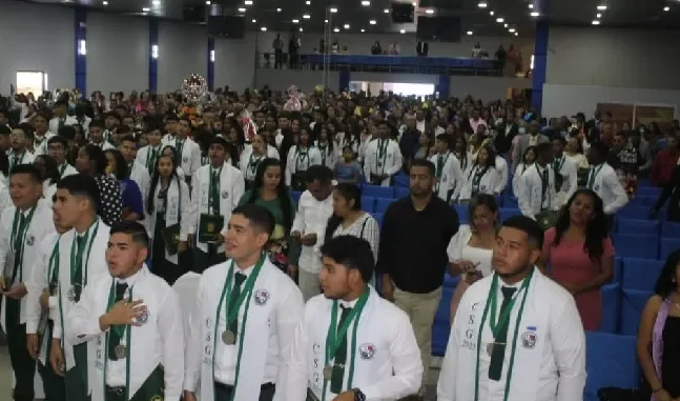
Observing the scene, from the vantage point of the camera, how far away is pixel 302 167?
12.2 m

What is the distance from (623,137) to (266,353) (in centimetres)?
1330

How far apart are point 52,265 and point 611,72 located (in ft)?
97.6

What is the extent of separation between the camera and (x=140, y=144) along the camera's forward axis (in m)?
12.3

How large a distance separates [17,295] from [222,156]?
11.2ft

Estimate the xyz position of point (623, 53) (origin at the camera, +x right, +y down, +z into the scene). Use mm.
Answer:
(10238, -5312, 31707)

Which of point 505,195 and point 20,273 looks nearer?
point 20,273

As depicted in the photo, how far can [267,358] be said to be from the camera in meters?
3.98

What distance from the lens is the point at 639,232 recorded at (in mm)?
9589

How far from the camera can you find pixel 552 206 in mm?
10523

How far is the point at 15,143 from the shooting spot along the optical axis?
371 inches

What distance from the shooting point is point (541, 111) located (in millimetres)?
28253

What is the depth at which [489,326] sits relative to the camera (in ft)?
12.2

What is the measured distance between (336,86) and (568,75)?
11.9 meters

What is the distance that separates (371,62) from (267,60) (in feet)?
17.4

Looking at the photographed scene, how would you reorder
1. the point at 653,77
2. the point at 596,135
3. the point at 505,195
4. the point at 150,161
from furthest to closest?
the point at 653,77
the point at 596,135
the point at 505,195
the point at 150,161

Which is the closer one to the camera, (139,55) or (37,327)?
(37,327)

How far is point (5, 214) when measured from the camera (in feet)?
19.6

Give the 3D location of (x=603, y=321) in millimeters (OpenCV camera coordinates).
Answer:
(2034, 934, 6737)

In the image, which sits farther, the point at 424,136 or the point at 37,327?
the point at 424,136

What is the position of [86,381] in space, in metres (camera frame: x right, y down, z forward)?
(-1.25, 0.89, 4.20)

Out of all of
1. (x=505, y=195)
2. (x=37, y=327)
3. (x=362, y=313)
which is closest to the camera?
(x=362, y=313)

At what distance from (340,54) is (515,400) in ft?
122
